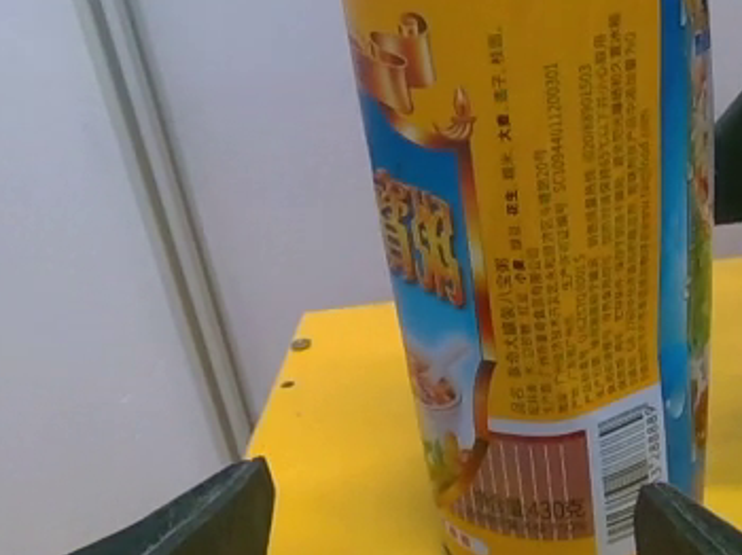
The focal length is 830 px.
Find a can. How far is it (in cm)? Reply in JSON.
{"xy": [528, 7], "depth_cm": 12.5}
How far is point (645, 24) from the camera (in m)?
0.131
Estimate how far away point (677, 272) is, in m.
0.156
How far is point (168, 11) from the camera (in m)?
0.552
